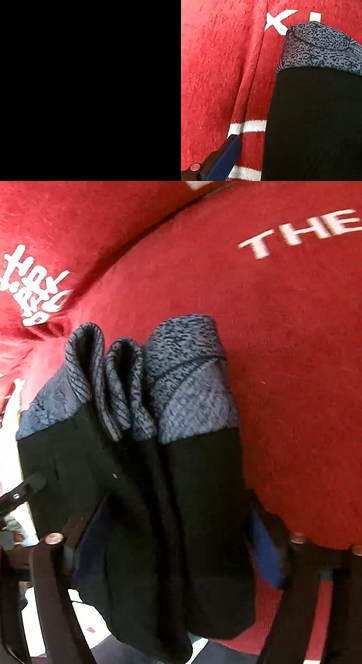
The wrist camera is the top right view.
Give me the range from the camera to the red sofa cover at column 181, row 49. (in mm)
About 153 mm.
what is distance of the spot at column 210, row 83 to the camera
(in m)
Approximately 0.159 m.
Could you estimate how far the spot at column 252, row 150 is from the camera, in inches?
About 6.2 in.
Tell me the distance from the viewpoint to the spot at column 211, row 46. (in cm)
16.7 cm.
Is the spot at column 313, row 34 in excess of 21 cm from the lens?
Nope.
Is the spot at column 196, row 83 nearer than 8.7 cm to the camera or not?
Nope.
